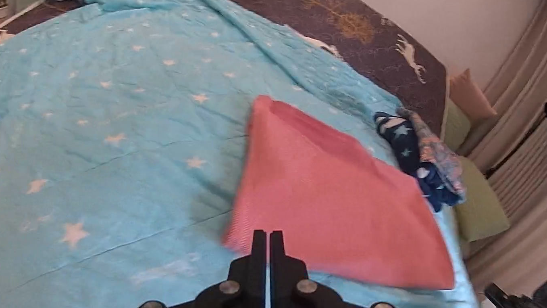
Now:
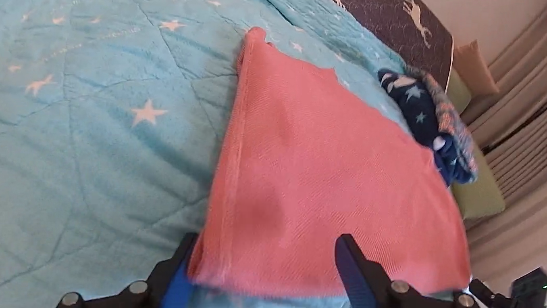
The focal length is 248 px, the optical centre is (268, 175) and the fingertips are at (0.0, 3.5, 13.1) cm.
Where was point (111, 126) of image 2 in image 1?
[174, 169]
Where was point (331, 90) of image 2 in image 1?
[324, 140]
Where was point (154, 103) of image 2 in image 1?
[198, 157]
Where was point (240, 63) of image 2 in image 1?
[250, 127]
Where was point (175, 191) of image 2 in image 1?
[214, 205]
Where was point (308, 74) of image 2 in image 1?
[304, 129]
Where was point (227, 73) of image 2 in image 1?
[242, 135]
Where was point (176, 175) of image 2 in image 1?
[215, 197]
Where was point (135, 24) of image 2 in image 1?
[172, 97]
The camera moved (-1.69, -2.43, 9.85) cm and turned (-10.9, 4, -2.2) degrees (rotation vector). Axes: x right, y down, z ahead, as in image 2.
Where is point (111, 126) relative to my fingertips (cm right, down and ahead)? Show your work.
In image 1: (174, 169)
Lens distortion: too large to triangulate
Depth by eye ≈ 12.0 cm
Right of the camera ≈ -9.0 cm
Down from the camera ≈ -2.8 cm
From the fingertips = (right, down, depth) - fingertips = (-9.0, -2.8, 12.0) - (0.0, 3.5, 13.1) = (-9.0, -6.3, -1.1) cm
Would the fingertips close on that exact spot? no
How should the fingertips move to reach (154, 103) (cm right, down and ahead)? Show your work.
In image 1: (198, 157)
Lens distortion: too large to triangulate
Depth by eye ≈ 14.2 cm
Right of the camera ≈ -7.3 cm
Down from the camera ≈ -4.6 cm
From the fingertips = (right, down, depth) - fingertips = (-7.3, -4.6, 14.2) - (0.0, 3.5, 13.1) = (-7.3, -8.1, 1.1) cm
Would the fingertips close on that exact spot? no
